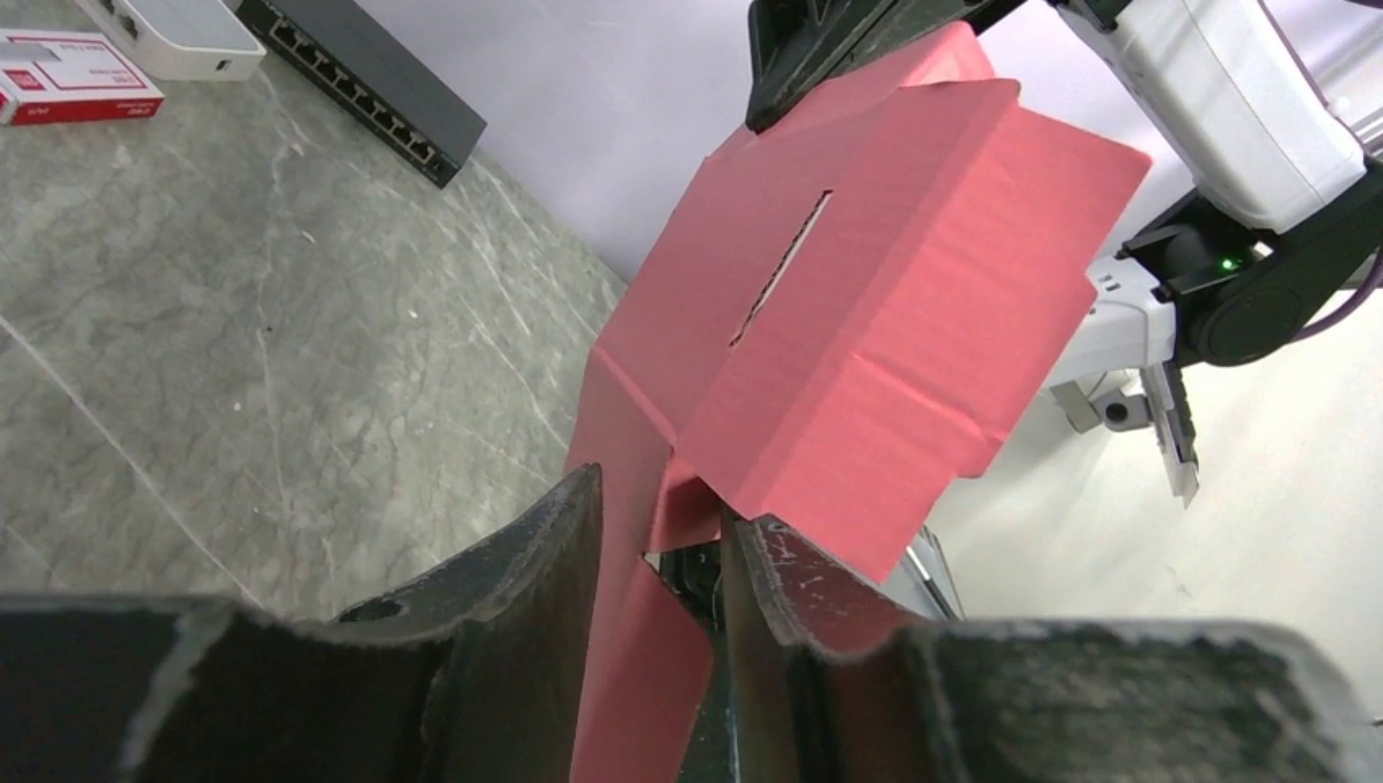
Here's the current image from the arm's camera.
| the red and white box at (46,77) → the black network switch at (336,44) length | 8.2 inches |
